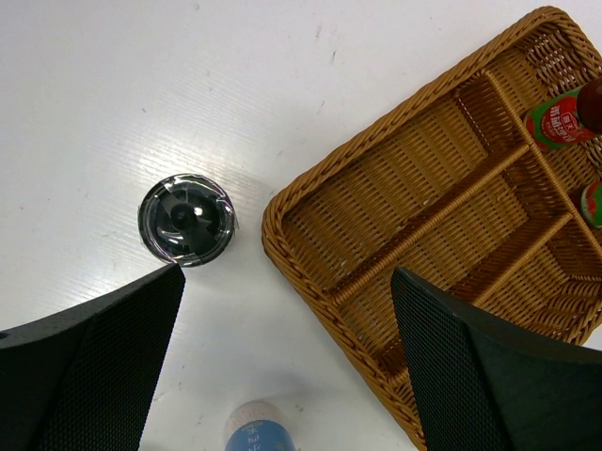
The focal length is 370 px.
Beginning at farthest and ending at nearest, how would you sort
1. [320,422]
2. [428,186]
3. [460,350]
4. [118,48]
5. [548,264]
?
[548,264] > [428,186] > [320,422] > [118,48] > [460,350]

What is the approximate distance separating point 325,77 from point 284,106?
0.176ft

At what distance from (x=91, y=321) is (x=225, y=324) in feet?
0.86

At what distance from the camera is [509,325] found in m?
0.09

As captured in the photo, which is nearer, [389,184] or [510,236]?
[389,184]

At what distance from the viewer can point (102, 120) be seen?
32.6cm

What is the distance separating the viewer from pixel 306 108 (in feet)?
1.20

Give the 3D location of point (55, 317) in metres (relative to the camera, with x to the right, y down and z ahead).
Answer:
(-0.062, 0.023, 0.092)

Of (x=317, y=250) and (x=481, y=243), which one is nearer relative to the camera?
(x=317, y=250)

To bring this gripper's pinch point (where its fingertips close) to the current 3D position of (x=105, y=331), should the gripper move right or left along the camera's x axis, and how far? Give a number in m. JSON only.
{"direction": "left", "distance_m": 0.044}

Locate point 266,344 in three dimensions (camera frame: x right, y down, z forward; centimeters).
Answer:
(-3.1, 11.1, 34.9)

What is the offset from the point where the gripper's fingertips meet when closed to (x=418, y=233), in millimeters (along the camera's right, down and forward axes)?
(109, -13, 170)

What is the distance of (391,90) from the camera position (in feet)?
1.26

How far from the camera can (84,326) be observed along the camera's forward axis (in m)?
0.09

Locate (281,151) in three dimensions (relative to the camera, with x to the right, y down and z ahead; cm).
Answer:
(-1.7, -7.4, 35.8)

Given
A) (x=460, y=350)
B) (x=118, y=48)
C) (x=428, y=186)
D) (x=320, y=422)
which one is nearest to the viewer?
(x=460, y=350)

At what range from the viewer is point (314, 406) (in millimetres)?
357

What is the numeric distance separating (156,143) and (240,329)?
0.19 meters

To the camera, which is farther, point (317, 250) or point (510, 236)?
point (510, 236)

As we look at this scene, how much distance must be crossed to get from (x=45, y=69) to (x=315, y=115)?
0.801 feet

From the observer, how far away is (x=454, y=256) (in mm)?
385

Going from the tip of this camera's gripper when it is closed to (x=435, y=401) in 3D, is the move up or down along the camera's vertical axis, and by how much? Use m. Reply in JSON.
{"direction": "down", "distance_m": 0.030}

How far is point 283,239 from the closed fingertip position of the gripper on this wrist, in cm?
14.6

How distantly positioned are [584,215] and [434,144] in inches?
6.85

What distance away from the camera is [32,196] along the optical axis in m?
0.31

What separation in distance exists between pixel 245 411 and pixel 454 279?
0.25 metres

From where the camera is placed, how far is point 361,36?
379 millimetres
